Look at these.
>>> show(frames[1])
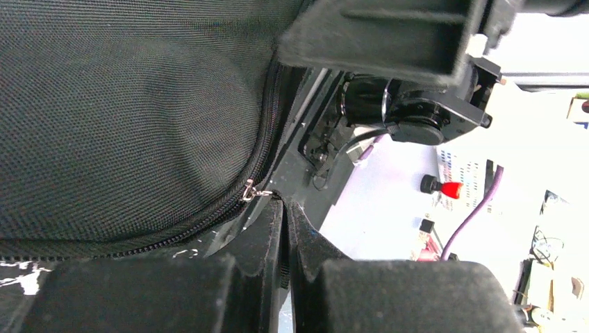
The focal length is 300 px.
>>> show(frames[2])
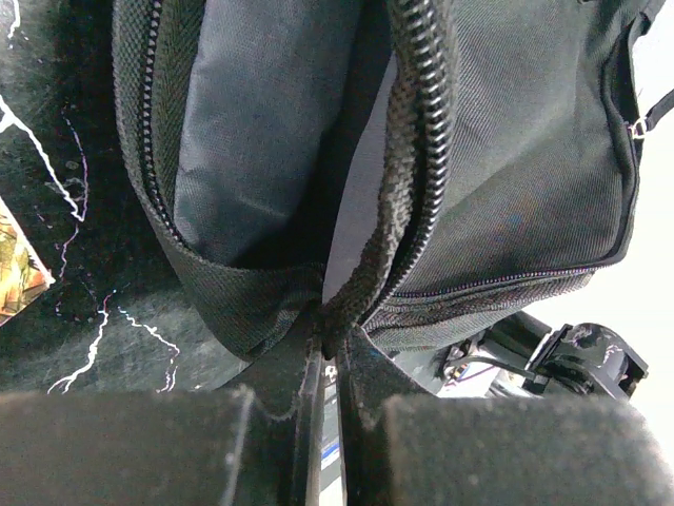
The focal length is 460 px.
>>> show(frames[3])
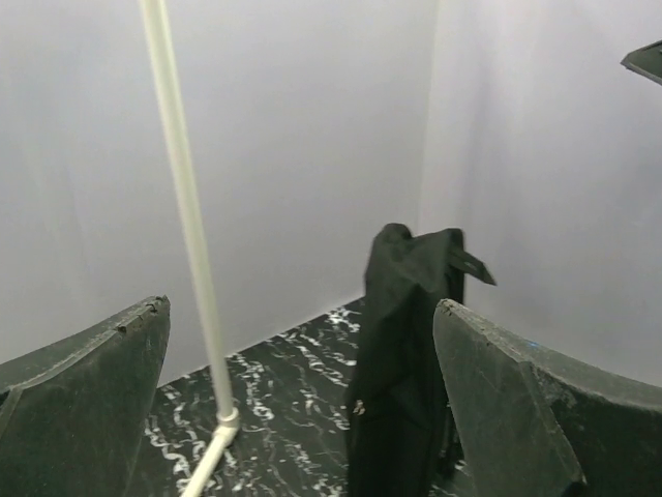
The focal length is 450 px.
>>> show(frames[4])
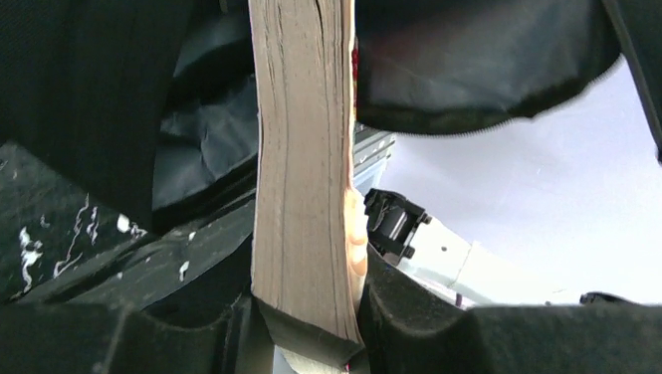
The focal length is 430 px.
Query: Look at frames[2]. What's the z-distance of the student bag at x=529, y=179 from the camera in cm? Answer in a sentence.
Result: It's 23.8cm away.
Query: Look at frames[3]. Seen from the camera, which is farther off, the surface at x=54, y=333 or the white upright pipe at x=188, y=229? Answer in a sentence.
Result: My answer is the surface at x=54, y=333.
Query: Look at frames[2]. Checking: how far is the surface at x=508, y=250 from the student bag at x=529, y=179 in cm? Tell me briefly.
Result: Around 4.4cm.
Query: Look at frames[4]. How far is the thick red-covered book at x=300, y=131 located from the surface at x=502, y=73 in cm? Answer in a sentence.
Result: It comes to 16.6cm.
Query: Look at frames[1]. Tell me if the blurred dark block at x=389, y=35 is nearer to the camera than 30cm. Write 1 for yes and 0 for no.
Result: 1
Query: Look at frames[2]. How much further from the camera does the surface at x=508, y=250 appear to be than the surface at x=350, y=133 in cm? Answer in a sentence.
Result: It's 7.2cm deeper.
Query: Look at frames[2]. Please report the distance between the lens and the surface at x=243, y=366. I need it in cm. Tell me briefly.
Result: 20.2cm, roughly.
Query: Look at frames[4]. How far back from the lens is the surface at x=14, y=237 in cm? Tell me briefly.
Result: Around 22.9cm.
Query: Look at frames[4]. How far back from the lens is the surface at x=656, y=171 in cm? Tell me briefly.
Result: Around 62.2cm.
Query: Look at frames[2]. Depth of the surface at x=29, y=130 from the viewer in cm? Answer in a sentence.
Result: The depth is 9.8cm.
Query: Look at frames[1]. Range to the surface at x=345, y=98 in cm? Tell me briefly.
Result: 34.2cm.
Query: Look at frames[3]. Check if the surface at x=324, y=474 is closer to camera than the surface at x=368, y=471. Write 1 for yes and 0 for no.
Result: 0
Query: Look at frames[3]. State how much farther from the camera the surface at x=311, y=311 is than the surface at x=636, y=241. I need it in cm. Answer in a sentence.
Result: The surface at x=311, y=311 is farther by 29.9cm.
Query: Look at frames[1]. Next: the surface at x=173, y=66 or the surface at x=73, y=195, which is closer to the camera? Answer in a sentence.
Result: The surface at x=73, y=195 is closest.
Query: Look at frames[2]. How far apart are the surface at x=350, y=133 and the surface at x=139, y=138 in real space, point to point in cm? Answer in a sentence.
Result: I'd say 6.7cm.
